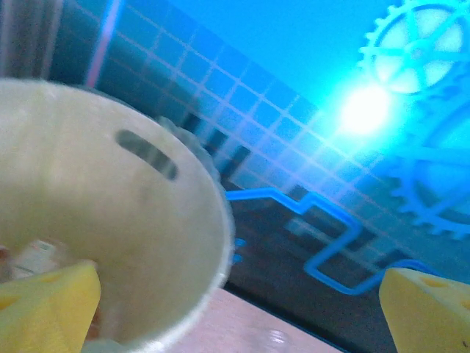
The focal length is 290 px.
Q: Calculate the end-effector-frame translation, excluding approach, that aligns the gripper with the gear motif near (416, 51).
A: In the wrist camera view, aligning the jaws with the gear motif near (416, 51) takes a move of 0.202 m right and 0.052 m up.
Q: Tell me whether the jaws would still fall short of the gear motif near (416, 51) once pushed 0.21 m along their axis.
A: yes
